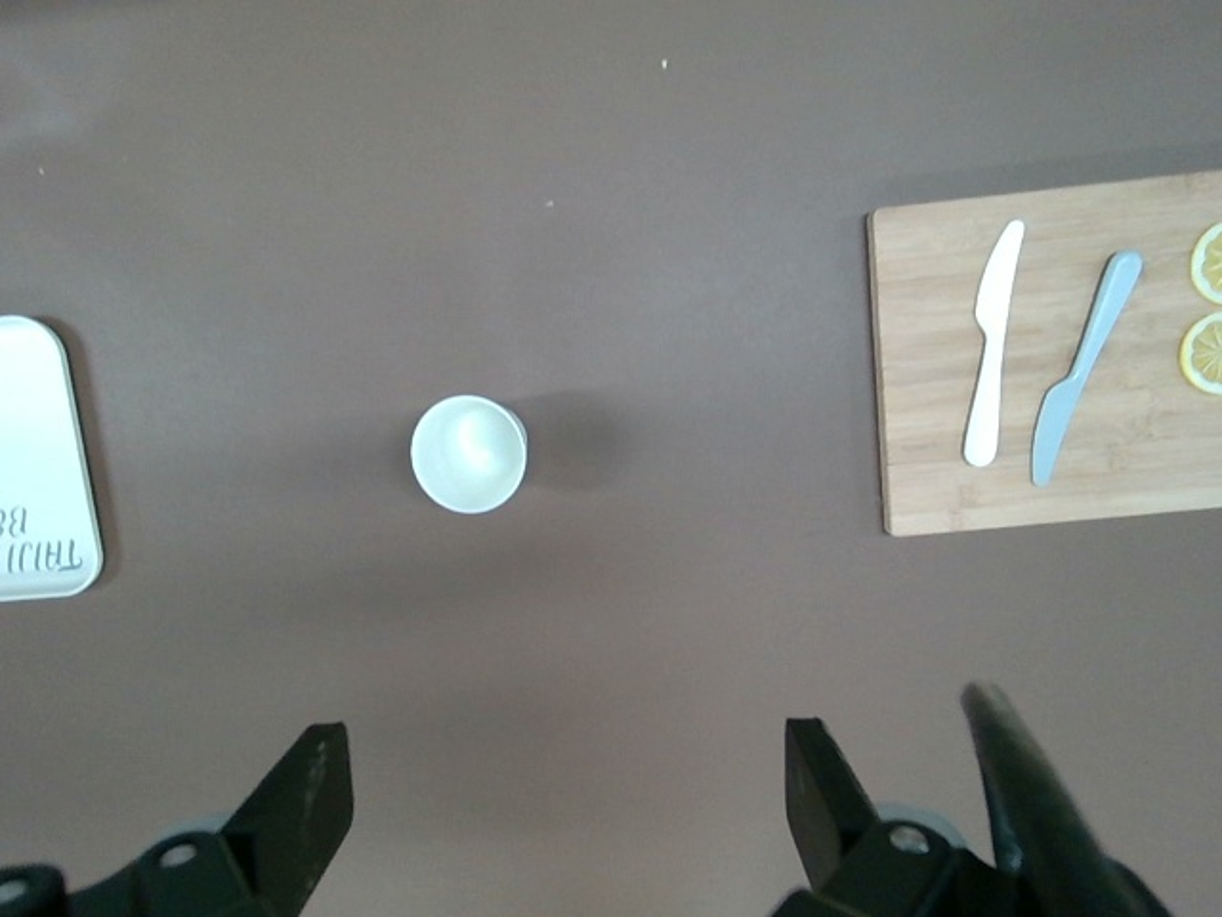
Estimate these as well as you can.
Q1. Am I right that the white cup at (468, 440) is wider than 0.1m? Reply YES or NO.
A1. NO.

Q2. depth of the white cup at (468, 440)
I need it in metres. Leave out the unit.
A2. 0.540

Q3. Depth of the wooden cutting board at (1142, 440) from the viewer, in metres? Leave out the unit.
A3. 0.536

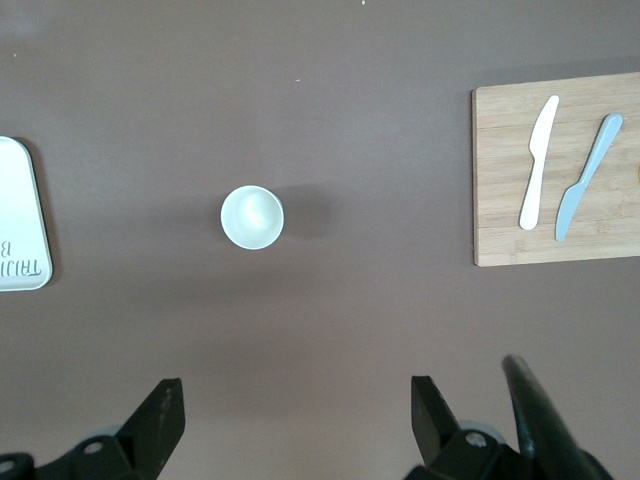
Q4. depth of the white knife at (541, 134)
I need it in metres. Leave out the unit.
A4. 0.500

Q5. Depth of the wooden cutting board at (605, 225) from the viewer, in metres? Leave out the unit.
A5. 0.521

